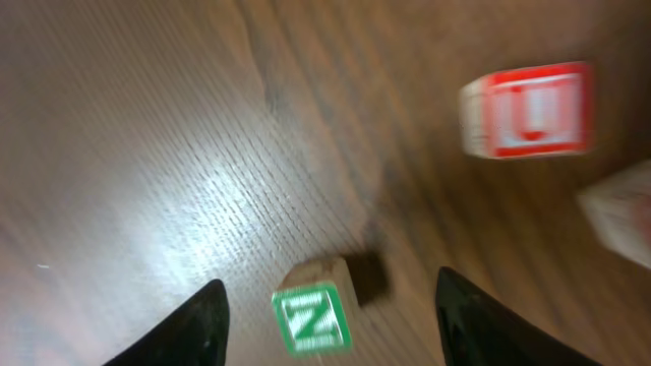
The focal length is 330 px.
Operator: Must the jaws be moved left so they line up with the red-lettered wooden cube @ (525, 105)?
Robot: nope
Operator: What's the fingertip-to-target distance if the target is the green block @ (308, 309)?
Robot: I estimate 1.9 inches.
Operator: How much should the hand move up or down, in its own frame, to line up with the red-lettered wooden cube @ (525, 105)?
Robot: Move the gripper 1.9 inches up.
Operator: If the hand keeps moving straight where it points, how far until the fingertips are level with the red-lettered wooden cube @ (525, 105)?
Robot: Something like 1.6 inches.
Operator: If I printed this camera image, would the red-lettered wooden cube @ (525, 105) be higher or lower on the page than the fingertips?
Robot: The red-lettered wooden cube @ (525, 105) is higher in the camera image.
